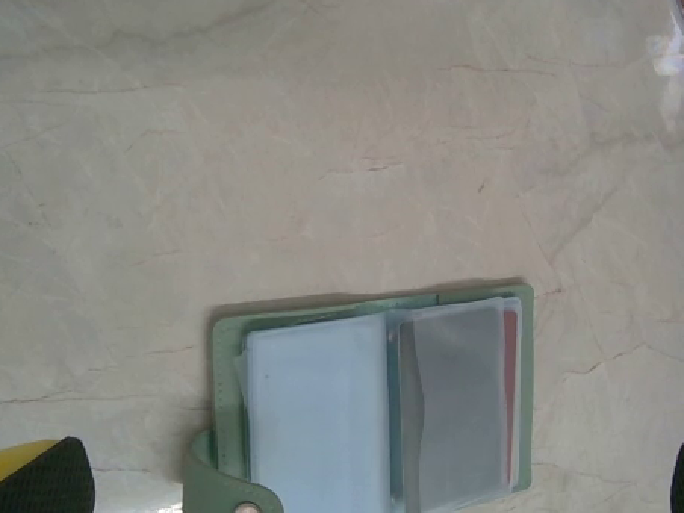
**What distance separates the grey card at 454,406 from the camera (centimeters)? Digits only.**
25.9

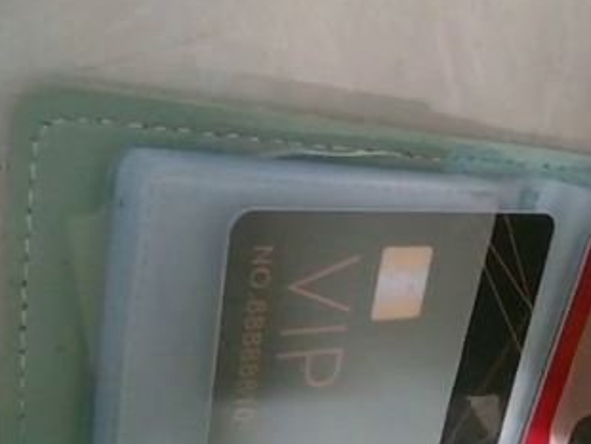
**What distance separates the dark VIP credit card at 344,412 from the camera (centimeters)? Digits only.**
10.8

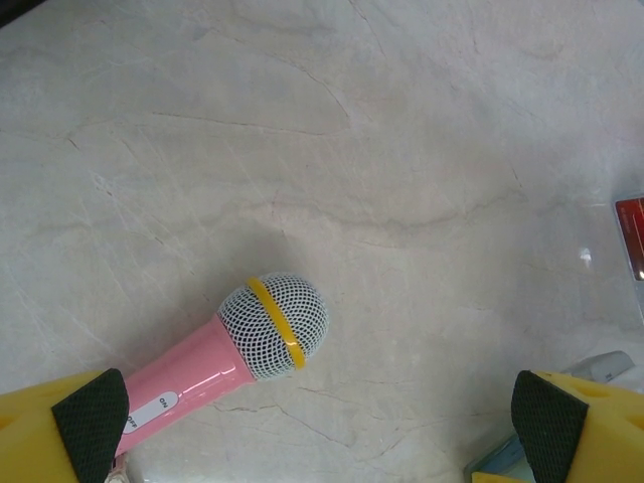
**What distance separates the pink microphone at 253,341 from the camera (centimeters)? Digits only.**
17.8

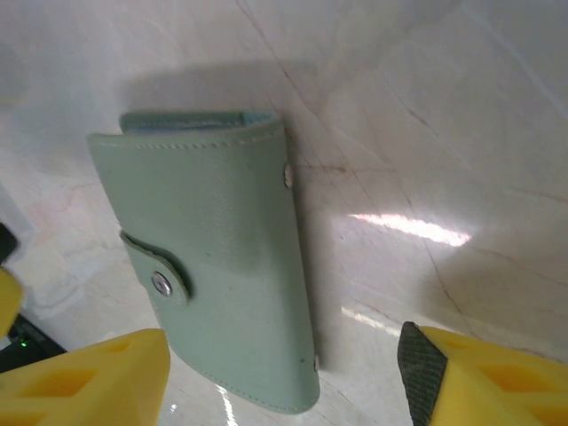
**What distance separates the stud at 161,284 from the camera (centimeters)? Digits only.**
12.2

